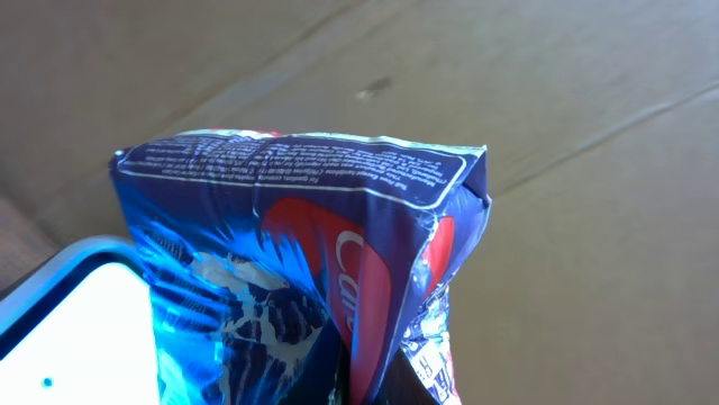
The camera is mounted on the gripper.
Operator: Of the two, the crinkled blue-and-red packet at (305, 259) and the point at (542, 333), which is closest to the camera?
A: the point at (542, 333)
B: the crinkled blue-and-red packet at (305, 259)
Robot: B
Operator: ok so the point at (308, 195) and the scanner at (67, 327), which one is further away from the camera in this shot
A: the point at (308, 195)
B: the scanner at (67, 327)
Robot: B
Operator: How far does the point at (51, 160) lie from the point of view of this shot?
A: 0.455 m
B: 0.880 m
C: 0.235 m
Robot: C
Operator: Looking at this photo, is the point at (495, 116) or the point at (33, 356) farther from where the picture was taken?
A: the point at (33, 356)
B: the point at (495, 116)
Robot: B
Operator: Which has more distance from the camera: the point at (306, 200) or the point at (278, 323)?
A: the point at (306, 200)
B: the point at (278, 323)
Robot: B
